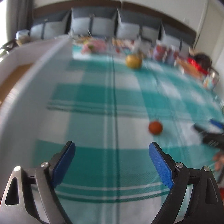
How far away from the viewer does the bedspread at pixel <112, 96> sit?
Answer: 0.27 m.
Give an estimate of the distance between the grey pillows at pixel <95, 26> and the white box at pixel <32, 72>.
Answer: 1.20 m.
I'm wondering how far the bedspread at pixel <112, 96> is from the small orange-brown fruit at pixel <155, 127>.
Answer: 0.13 m.
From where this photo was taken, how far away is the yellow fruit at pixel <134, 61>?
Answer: 0.36 m.
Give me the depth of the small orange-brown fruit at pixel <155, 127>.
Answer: 0.20 m.
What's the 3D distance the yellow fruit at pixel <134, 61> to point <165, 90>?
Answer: 0.16 m.
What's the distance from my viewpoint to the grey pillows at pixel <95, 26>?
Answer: 0.91 m.
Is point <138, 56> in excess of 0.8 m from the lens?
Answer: No.
